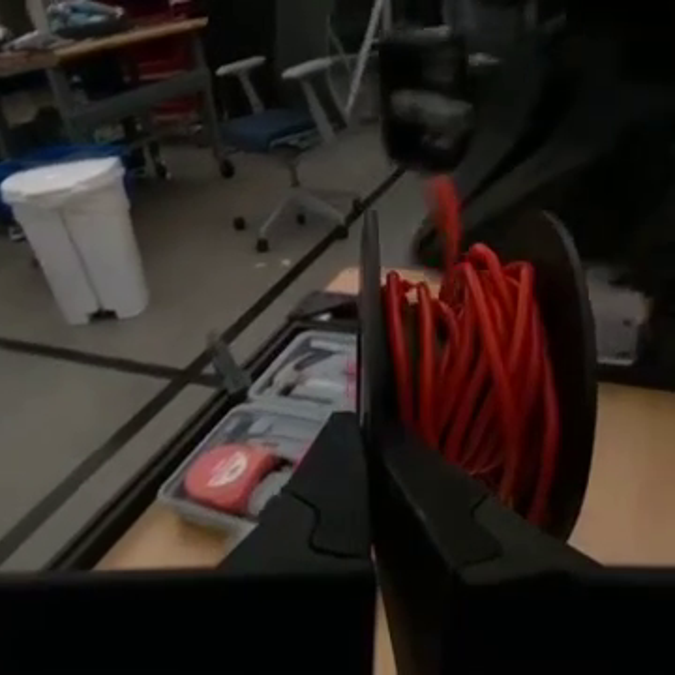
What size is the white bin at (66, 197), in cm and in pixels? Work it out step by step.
Physical span ≈ 63.1 cm
Edge pixels: (58, 163), (89, 318)
Apparent span = √((89 - 58)² + (318 - 163)²) = 158 px
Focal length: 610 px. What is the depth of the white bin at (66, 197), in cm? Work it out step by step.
Depth = focal length × physical span / apparent span = 610 × 63.1 / 158 = 243.6 cm
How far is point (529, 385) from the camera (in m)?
0.12
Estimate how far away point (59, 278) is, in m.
2.47
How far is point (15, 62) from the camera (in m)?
3.00
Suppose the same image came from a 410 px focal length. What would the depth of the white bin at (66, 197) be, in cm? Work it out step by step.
Depth = focal length × physical span / apparent span = 410 × 63.1 / 158 = 163.7 cm
